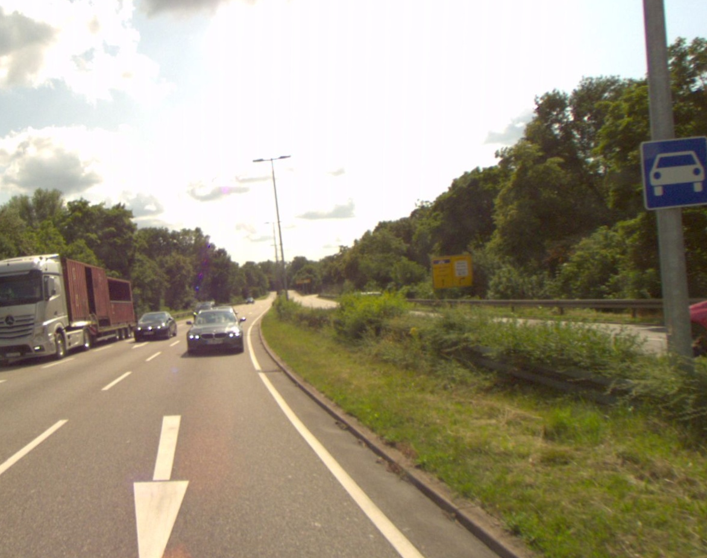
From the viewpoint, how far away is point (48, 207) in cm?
6341

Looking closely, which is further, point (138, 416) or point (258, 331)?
point (258, 331)

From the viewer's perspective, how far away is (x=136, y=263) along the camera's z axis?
58008mm

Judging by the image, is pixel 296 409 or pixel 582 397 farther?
pixel 296 409

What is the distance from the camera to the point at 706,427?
523 centimetres

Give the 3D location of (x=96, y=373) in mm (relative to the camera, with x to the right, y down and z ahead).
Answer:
(-6919, 2553, 13578)

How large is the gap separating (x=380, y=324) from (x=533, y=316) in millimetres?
16619

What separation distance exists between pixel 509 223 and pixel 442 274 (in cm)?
639

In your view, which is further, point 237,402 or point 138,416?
point 237,402

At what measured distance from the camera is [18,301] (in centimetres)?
1625

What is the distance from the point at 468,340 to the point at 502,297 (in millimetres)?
30247

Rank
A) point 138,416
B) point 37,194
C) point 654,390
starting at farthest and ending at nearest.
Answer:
point 37,194
point 138,416
point 654,390

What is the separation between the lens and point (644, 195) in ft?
19.0

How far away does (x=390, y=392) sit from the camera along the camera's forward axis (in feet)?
29.3

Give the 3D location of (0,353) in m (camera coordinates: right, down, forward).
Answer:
(-11.84, 2.44, 16.05)

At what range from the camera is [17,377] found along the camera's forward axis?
1368 centimetres

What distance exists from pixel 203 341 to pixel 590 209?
1465 inches

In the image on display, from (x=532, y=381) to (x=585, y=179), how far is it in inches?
1803

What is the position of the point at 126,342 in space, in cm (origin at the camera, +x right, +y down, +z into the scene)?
(-1191, 327, 2695)

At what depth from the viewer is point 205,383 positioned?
37.6ft

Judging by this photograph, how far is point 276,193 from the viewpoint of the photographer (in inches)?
1361

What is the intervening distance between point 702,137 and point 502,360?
16.4 m

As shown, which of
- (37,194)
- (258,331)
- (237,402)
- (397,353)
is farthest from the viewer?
(37,194)
